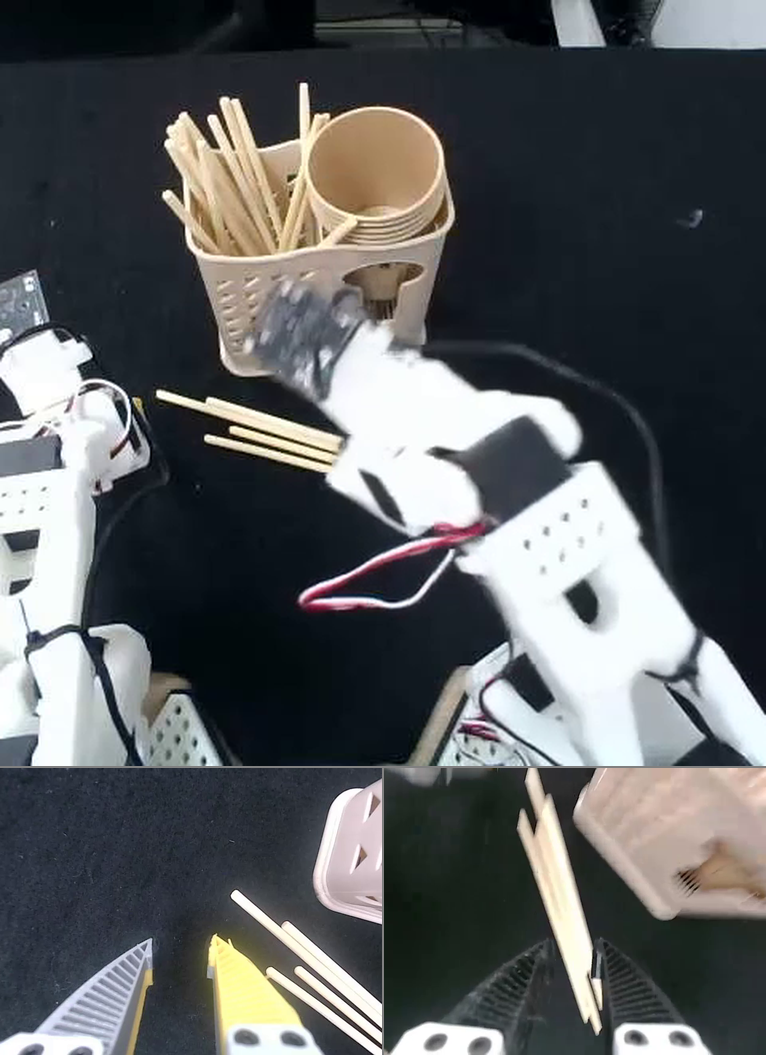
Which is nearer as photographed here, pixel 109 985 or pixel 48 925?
pixel 109 985

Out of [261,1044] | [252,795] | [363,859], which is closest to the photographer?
[261,1044]

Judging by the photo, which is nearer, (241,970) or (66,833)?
(241,970)

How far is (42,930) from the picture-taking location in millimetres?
140

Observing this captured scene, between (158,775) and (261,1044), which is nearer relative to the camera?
(261,1044)

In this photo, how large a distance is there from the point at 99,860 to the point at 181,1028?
0.099 meters

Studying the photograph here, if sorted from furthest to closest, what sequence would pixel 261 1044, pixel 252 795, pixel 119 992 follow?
pixel 252 795
pixel 119 992
pixel 261 1044

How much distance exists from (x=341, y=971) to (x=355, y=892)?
5.4 centimetres

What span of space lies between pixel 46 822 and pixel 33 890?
0.035 m

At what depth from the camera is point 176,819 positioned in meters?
0.150

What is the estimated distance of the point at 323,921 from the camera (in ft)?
0.543

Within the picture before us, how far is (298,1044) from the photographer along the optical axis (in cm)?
7.3

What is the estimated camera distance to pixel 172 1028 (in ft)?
0.502

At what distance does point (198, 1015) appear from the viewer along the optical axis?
15.5 centimetres

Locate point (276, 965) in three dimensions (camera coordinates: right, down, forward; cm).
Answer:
(4.9, 3.1, 16.2)

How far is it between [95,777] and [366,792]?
0.138 metres

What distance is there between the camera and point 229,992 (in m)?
0.099

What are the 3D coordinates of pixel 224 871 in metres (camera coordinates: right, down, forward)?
(0.019, -0.022, 0.155)

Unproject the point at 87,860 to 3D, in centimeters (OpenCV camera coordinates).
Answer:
(-5.3, -2.6, 14.3)

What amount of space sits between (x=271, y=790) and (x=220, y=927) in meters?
0.082

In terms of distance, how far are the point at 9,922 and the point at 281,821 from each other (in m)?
0.153

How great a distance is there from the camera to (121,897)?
0.480ft

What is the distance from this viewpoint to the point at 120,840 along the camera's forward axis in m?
0.145
